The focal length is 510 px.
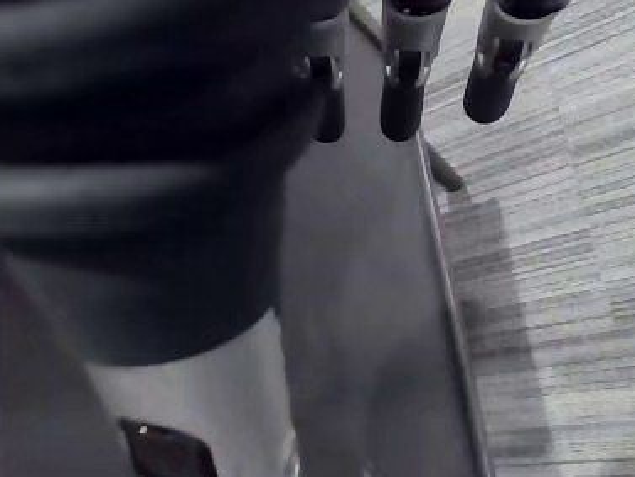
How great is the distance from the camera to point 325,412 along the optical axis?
232 millimetres

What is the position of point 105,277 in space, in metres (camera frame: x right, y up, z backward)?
(-0.022, -0.004, -0.053)

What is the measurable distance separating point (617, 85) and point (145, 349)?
67.6 cm

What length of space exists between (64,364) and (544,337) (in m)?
0.578

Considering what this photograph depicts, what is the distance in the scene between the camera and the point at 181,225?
0.168 feet

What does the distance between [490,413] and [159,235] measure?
64.0 centimetres

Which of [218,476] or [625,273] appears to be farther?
[625,273]

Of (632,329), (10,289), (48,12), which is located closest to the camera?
(48,12)

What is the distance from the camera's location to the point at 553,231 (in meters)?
0.604

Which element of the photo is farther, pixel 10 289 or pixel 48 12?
pixel 10 289

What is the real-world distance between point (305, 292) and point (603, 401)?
46.6 cm

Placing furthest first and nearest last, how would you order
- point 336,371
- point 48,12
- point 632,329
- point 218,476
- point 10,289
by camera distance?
1. point 632,329
2. point 336,371
3. point 10,289
4. point 218,476
5. point 48,12

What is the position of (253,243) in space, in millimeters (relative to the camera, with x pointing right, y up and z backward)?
(-7, -1, -59)

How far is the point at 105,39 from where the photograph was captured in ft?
0.140

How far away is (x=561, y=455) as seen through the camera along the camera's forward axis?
0.560m

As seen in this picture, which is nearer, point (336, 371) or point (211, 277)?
point (211, 277)

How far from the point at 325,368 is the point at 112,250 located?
203 mm

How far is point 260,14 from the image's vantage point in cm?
4.8

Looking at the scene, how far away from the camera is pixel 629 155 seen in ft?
1.879

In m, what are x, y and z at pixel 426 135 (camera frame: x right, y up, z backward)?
(0.154, 0.144, -0.716)

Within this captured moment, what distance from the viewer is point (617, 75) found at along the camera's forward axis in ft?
1.948

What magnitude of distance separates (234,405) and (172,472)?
0.012 metres

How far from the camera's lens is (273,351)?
70 millimetres
